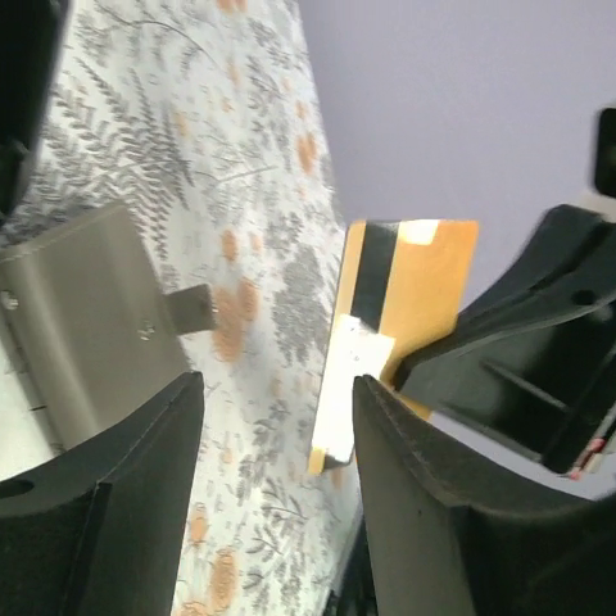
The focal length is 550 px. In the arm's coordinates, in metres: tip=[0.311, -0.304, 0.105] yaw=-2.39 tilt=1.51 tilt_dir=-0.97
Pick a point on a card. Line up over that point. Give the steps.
Card: at (394, 322)
Spot straight below the gripper: (8, 426)
Error right in the image ≈ 0.026 m
Error up in the image ≈ 0.026 m
Image right, in the arm's axes = (cos(yaw), sin(yaw)) = (cos(-2.39), sin(-2.39)) = (-0.731, -0.683)
Image up, in the arm's axes = (-sin(yaw), cos(yaw)) = (0.683, -0.731)
Move = error right × image right + error up × image up = 0.026 × (-0.731, -0.683) + 0.026 × (0.683, -0.731) = (-0.001, -0.037) m
New position = tip + move = (0.311, -0.304) + (-0.001, -0.037) = (0.310, -0.341) m
Distance to move = √((-0.001)² + (-0.037)²) = 0.037 m
Already lined up (within 0.02 m)? 0.037 ≥ 0.02, so no
